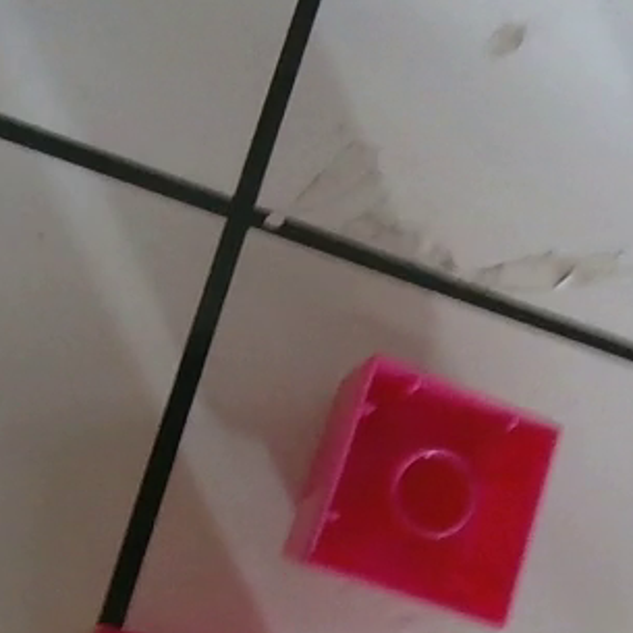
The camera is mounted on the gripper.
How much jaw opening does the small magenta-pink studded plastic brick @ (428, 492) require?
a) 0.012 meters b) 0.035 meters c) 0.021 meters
b
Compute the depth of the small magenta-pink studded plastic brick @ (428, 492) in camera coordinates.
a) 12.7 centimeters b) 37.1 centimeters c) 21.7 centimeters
a
